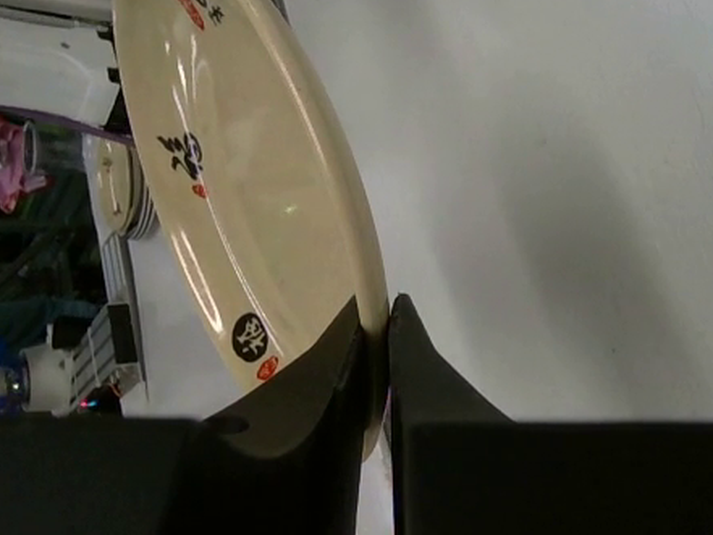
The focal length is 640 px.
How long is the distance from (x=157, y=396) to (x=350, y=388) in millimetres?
873

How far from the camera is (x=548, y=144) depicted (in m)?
0.361

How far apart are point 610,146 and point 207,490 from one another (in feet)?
1.099

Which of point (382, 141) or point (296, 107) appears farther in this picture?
point (382, 141)

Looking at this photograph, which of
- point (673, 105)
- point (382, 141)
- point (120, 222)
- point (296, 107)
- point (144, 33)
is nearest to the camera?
point (296, 107)

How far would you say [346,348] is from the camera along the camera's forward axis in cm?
10.7

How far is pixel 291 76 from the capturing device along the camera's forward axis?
0.419ft

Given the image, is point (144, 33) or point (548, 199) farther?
point (548, 199)

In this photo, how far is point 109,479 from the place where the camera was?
0.109 feet

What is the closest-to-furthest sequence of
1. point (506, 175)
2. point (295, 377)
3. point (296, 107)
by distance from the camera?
point (295, 377)
point (296, 107)
point (506, 175)

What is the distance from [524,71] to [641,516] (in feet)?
1.236

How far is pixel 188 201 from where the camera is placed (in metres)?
0.233

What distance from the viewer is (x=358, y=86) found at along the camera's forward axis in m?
0.506

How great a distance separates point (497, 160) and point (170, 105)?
0.763 ft

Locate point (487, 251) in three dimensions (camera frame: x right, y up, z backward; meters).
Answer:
(0.085, 0.011, -0.404)

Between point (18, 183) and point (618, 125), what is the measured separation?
8.274 feet

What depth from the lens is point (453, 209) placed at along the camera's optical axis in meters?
0.426

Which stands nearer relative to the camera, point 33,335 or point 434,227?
point 434,227

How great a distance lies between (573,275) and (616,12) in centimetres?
14.6

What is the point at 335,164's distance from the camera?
0.128 meters

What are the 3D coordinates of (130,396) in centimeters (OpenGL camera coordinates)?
(-34.1, -19.5, -99.9)

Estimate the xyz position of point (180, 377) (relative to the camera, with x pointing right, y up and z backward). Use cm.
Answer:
(-22.2, -13.9, -83.1)

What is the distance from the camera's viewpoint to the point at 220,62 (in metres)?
0.185
